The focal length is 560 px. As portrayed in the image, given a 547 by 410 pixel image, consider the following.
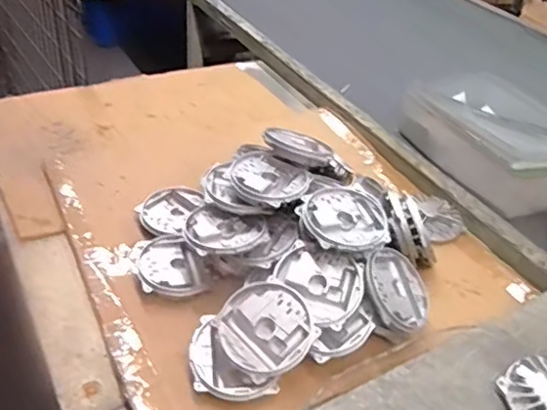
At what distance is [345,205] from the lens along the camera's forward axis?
2.442 ft

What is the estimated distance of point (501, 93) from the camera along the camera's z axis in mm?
1473

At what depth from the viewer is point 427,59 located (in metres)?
1.633

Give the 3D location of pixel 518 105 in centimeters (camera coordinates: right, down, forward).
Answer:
(63.3, -25.6, 142.2)

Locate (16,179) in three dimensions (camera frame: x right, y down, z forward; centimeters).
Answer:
(-41.6, -4.2, 90.8)

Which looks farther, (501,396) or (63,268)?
(63,268)

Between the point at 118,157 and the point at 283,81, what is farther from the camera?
the point at 283,81

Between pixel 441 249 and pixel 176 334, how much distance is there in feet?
1.419

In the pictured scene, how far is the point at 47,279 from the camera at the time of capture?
74.7 centimetres

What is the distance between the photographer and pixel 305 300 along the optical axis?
686 millimetres

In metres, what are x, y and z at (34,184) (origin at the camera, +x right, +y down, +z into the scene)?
(-0.382, -0.034, 0.899)

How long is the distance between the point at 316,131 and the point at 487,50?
73.7cm

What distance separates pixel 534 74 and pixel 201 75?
0.896 m

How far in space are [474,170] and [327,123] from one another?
0.317 m

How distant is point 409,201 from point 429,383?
0.284 metres

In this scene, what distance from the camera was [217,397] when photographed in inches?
24.26

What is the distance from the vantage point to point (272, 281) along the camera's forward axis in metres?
0.678

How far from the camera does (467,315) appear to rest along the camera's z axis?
2.495 ft

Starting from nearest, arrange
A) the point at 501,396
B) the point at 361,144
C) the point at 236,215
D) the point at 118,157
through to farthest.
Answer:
the point at 501,396
the point at 236,215
the point at 118,157
the point at 361,144

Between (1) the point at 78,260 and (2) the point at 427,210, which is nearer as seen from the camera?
(1) the point at 78,260

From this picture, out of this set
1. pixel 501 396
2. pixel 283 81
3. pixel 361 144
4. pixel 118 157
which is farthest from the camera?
pixel 283 81

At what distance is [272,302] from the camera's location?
658 millimetres

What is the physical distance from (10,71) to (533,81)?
1.887m
